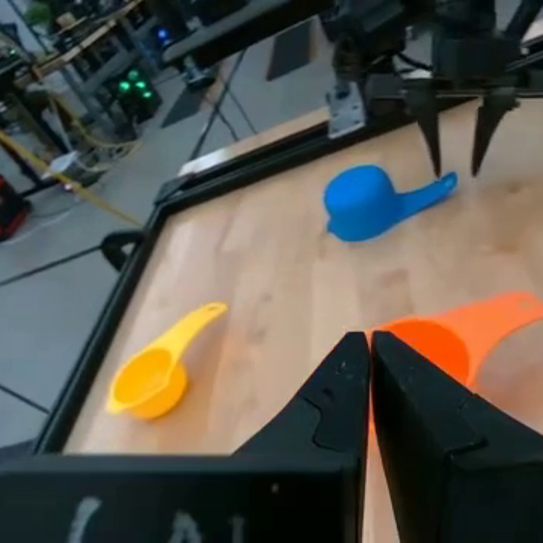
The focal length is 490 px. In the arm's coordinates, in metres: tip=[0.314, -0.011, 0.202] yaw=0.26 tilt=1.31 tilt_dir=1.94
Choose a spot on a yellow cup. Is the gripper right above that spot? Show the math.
Yellow cup: at (148, 385)
Spot straight below the gripper: below the image
Gap right in the image ≈ -0.260 m
Gap up in the image ≈ 0.223 m
Image right, in the arm's axes = (cos(yaw), sin(yaw)) = (cos(0.26), sin(0.26)) = (0.966, 0.257)
Image up, in the arm's axes = (-sin(yaw), cos(yaw)) = (-0.257, 0.966)
Move = gap right * image right + gap up * image up = -0.260 * (0.966, 0.257) + 0.223 * (-0.257, 0.966) = (-0.308, 0.149) m
Goal = tip + move = (0.314, -0.011) + (-0.308, 0.149) = (0.006, 0.138) m
Length of the move = sqrt((-0.308)^2 + 0.149^2) = 0.342 m
Lined up (within 0.02 m)? 0.342 >= 0.02, so no
